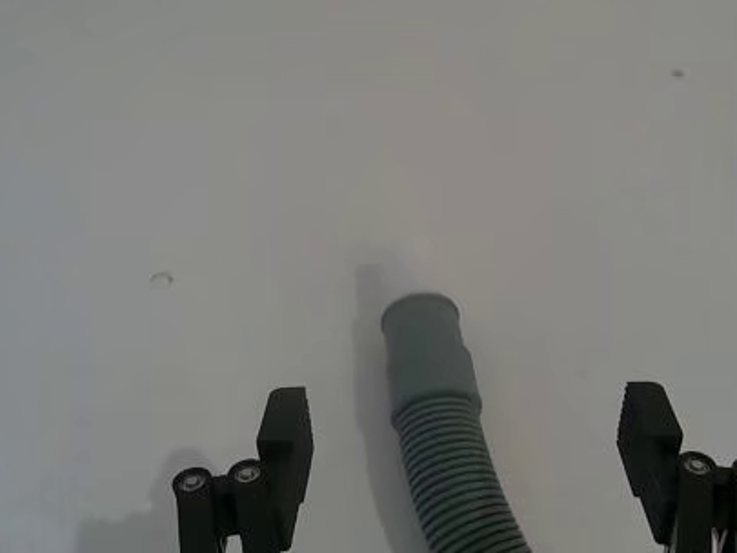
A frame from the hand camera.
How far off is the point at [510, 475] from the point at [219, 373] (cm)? I get 9.7 cm.
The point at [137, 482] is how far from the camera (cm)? The point at [137, 482] sits about 21.2 cm away.
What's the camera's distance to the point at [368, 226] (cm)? The depth is 26.1 cm.
